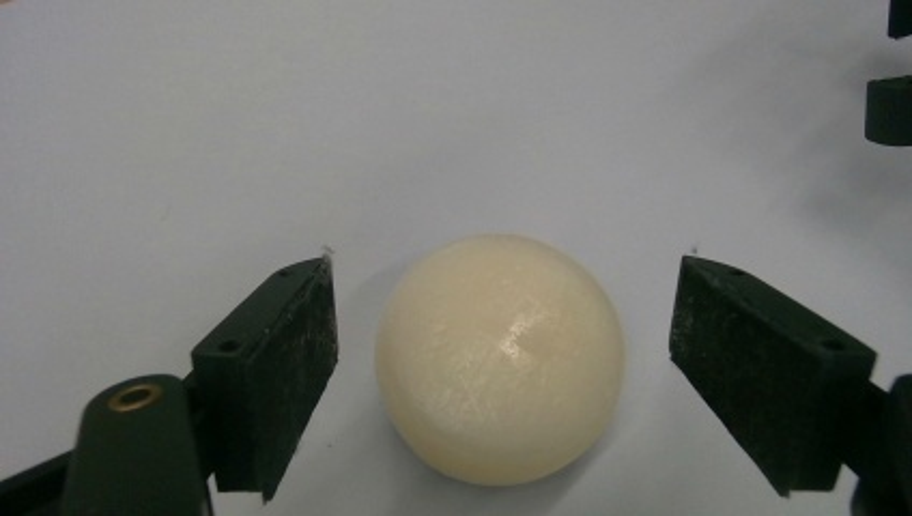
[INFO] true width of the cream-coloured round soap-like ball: 2.5 inches.
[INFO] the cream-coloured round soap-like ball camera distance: 4.6 inches.
